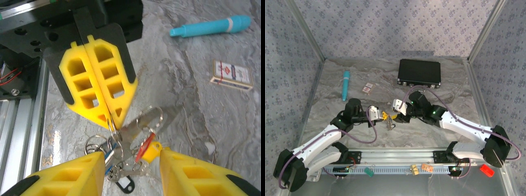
Q1. Say the move that gets the fingers lined up with the dark tag seen at (127, 186). (Unit: centimetres)
A1. 0.6cm to the left, 15.6cm down

Q2. What distance is the silver key seen at (141, 168) from the camera at? (Unit: centimetres)
A2. 25.8cm

Q3. Is the silver key seen at (141, 168) to the gripper's left or to its right?
A3. Right

Q4. in the cam frame, jaws up or down toward the silver key seen at (141, 168)
A4. Down

Q5. how far ahead along the gripper direction is the dark tag seen at (127, 186)
(Unit: centimetres)
A5. 9.4cm

